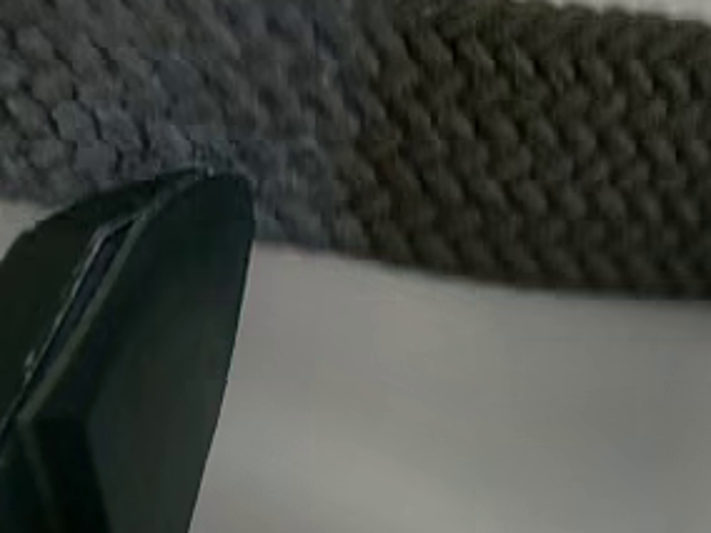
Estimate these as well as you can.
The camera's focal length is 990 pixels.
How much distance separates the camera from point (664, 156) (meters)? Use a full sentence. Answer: In camera coordinates, point (664, 156) has a depth of 0.101 m.
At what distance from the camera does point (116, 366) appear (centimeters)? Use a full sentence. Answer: From the viewpoint of this photo, point (116, 366) is 6.7 cm away.
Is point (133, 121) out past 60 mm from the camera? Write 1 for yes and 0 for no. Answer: 1
